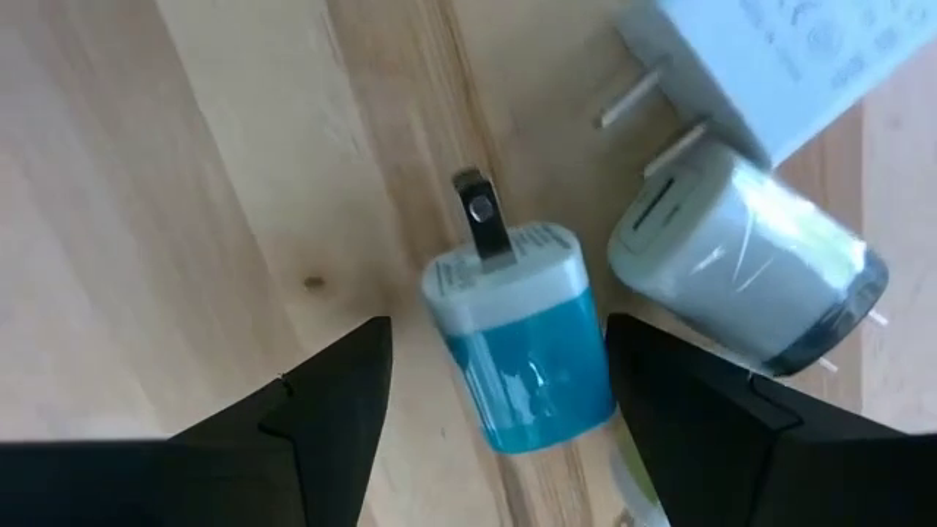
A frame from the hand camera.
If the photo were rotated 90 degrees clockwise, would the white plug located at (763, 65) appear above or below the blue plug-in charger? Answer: below
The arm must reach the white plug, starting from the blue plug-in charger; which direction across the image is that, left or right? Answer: right
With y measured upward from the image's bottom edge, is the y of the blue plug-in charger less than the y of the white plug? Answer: yes
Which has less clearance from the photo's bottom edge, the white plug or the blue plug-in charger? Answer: the blue plug-in charger
